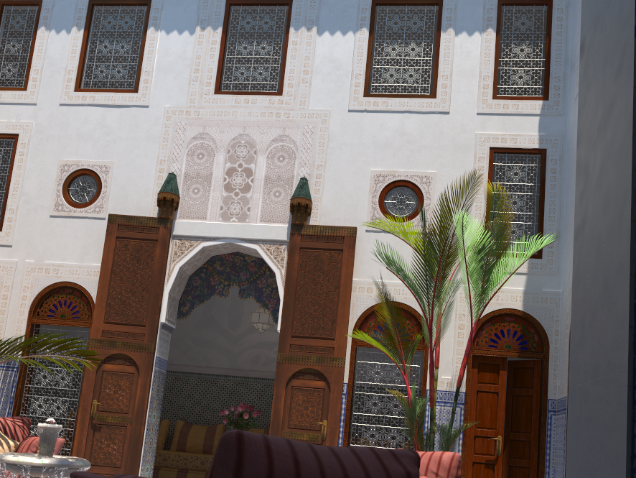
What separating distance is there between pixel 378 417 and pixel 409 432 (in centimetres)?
286

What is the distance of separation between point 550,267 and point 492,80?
5.73 ft

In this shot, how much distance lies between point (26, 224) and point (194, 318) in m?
2.49

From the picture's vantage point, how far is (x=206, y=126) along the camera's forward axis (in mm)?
6052

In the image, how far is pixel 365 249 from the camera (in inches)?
215

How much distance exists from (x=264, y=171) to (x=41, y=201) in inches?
83.6

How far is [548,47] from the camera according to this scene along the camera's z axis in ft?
19.2

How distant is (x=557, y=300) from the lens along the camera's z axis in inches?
200

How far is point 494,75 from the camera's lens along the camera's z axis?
5830 millimetres

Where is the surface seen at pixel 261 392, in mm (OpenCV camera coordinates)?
(-690, 1852, 7470)

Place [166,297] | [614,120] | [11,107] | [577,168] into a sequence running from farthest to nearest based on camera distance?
[11,107]
[166,297]
[577,168]
[614,120]

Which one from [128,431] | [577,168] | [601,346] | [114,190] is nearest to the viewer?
[601,346]

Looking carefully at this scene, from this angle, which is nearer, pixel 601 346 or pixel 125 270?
pixel 601 346

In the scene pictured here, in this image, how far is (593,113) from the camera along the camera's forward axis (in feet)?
1.81

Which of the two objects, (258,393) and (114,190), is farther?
(258,393)

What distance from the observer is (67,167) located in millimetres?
6114

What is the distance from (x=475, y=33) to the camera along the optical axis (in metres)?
5.99

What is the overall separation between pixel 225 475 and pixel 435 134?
4.90 meters

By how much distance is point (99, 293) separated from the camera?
18.2 feet

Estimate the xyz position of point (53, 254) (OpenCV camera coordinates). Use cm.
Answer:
(-242, 15, 585)

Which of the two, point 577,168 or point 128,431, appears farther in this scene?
point 128,431

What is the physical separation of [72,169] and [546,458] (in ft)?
16.1

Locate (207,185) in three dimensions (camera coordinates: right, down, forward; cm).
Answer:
(-100, -46, 586)
